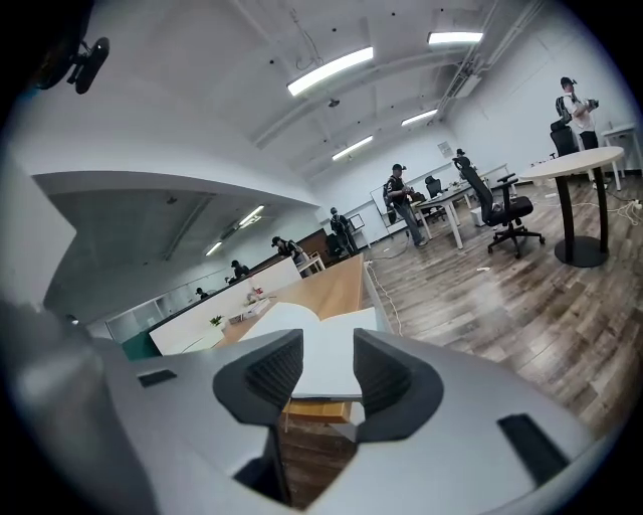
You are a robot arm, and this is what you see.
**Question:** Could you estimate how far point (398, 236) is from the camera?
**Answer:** Looks like 4.484 m.

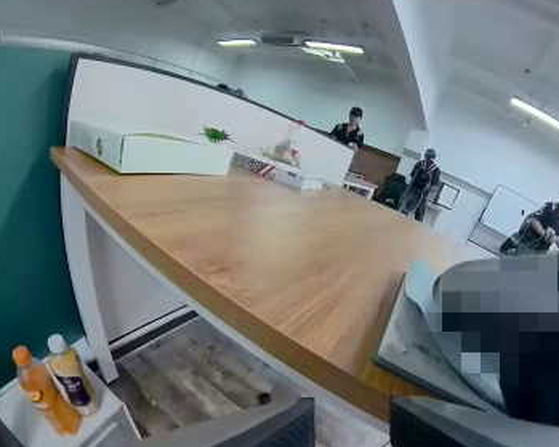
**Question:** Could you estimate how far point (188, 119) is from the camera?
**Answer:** Looks like 0.758 m.

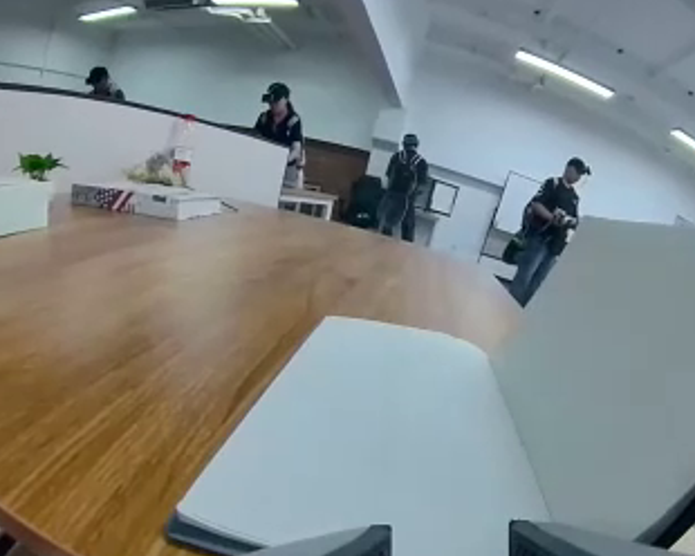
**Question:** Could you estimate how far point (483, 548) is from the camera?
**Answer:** Looks like 0.086 m.

